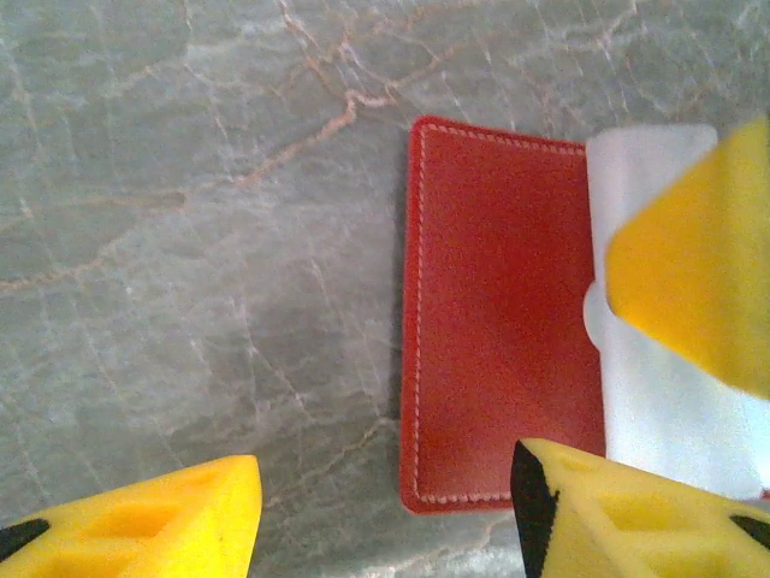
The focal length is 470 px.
forward reach from fingertips to the wallet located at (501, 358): 0.04 m
L/R offset from the fingertips to the wallet: right by 0.03 m
